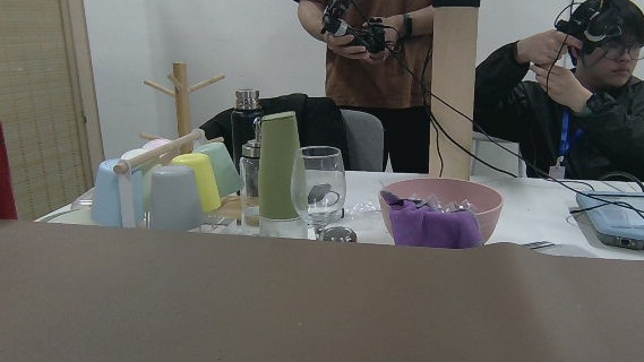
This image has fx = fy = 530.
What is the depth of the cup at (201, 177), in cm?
83.4
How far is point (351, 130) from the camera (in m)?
1.454
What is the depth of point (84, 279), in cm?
54.4
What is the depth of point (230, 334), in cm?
45.0
